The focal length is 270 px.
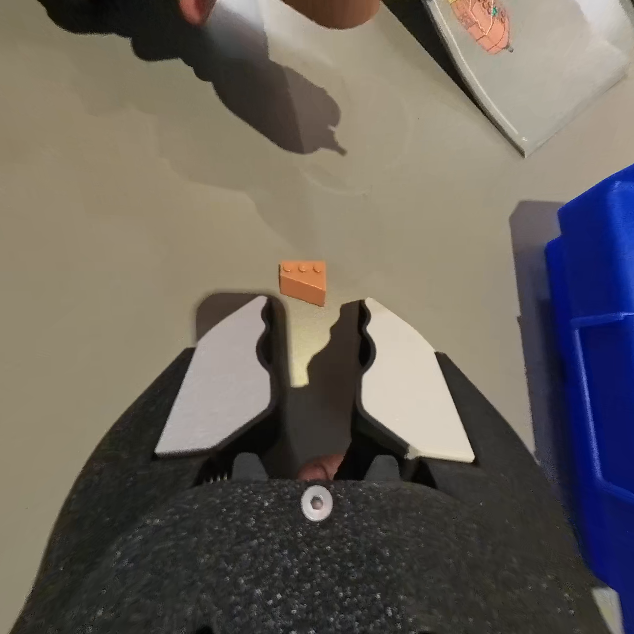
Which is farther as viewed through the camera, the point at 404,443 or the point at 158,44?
the point at 158,44

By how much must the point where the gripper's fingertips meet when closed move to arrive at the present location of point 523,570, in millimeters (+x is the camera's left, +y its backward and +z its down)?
(-34, 102, 49)

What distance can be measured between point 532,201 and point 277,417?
21.2 centimetres

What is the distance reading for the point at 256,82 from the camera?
0.168 m

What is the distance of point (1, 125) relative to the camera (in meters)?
0.146

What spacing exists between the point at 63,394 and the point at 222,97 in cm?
18.8

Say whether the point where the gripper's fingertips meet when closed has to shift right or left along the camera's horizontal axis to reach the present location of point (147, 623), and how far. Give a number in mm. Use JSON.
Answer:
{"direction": "left", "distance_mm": 23}

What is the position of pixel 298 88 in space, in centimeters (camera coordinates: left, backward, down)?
(1.2, -17.1, -14.7)

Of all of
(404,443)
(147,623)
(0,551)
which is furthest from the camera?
(0,551)

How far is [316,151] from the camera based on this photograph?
0.165 m

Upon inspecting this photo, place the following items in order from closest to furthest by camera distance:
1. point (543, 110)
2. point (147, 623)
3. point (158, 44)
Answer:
point (147, 623)
point (158, 44)
point (543, 110)

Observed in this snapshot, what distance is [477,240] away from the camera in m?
0.168

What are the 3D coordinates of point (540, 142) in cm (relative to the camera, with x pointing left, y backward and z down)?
(-15.3, -18.2, -12.0)

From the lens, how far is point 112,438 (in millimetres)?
63

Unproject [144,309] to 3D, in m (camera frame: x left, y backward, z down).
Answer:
(0.091, -0.140, -0.004)

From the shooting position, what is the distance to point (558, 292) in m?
0.158

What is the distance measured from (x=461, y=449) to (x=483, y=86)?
0.235 meters

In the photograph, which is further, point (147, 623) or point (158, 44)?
point (158, 44)

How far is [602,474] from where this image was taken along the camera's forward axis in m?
0.122

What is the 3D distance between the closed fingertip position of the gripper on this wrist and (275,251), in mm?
38

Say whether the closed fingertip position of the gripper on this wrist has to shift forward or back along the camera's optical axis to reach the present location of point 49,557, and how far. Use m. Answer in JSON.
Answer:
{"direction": "back", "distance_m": 0.099}

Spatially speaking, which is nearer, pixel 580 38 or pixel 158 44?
pixel 158 44

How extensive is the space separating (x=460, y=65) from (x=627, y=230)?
148 millimetres

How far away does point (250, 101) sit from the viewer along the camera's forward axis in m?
0.166

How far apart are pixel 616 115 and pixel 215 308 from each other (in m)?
0.315

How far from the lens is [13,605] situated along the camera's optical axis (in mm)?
115

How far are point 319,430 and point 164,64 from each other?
23.5 centimetres
